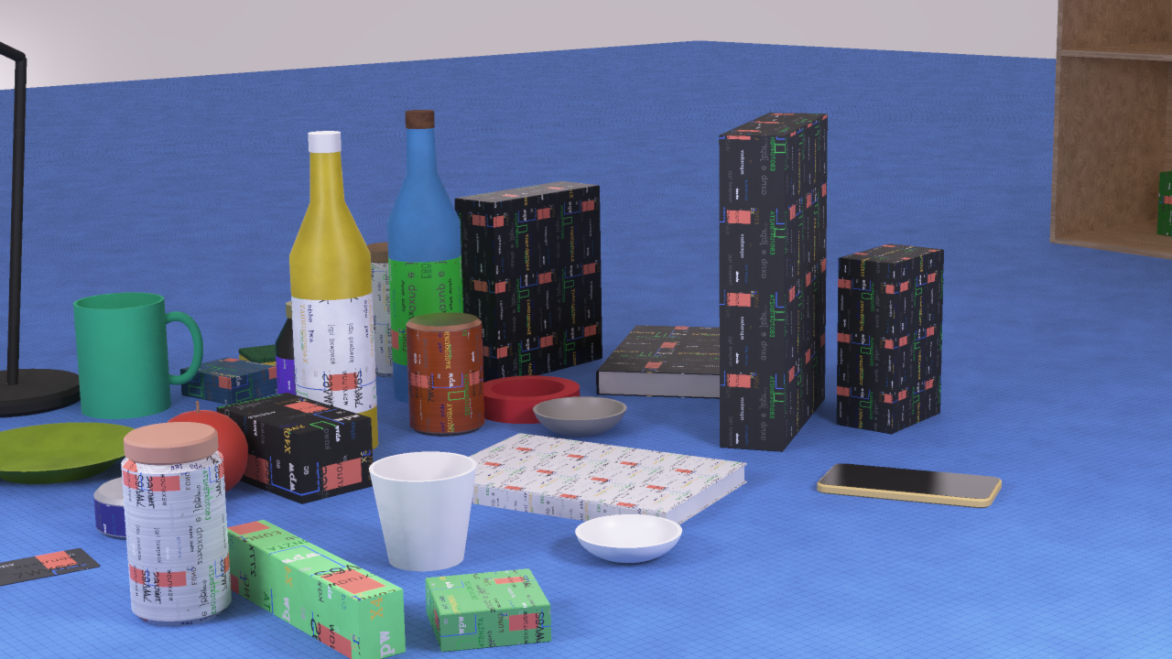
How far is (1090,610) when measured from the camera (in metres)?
1.352

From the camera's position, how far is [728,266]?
68.76 inches

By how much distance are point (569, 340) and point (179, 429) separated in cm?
80.4

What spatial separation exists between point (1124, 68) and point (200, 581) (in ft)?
6.590

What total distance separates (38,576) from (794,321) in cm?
72.8

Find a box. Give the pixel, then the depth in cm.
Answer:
(889,337), 180.4 cm

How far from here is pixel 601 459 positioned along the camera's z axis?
1.690 meters

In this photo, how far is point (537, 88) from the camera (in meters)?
5.762

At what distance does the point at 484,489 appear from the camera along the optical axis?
63.69 inches

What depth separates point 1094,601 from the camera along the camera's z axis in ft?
4.489

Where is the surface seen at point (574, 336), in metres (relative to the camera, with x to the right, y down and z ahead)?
(-0.013, 0.008, 2.120)

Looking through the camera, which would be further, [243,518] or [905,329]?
[905,329]

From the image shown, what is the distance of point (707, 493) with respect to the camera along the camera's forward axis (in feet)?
5.274

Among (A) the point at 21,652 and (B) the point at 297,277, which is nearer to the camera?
(A) the point at 21,652

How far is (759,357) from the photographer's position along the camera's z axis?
1.755 m

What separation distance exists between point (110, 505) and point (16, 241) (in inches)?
22.07

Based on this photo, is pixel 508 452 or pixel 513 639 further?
pixel 508 452

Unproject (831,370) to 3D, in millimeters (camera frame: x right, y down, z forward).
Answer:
(271, 45, 2086)
